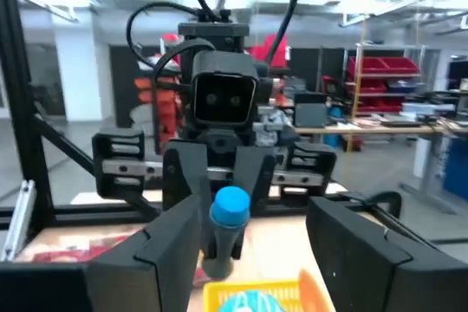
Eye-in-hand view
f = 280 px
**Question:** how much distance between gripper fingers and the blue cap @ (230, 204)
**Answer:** 1.6 centimetres

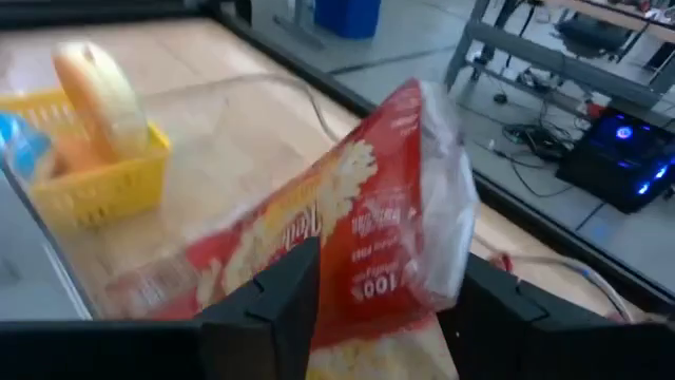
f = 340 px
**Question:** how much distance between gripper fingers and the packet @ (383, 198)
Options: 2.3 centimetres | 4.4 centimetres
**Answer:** 2.3 centimetres

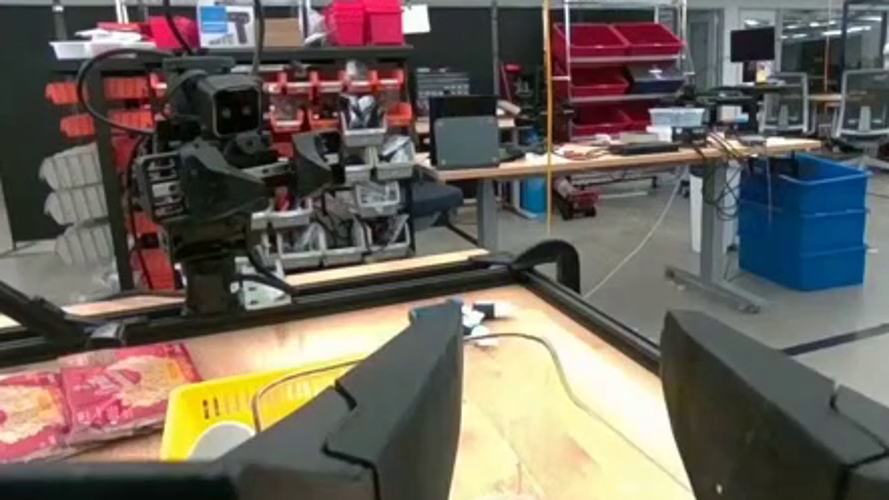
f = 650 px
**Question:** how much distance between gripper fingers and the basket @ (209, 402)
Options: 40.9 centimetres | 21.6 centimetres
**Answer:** 40.9 centimetres

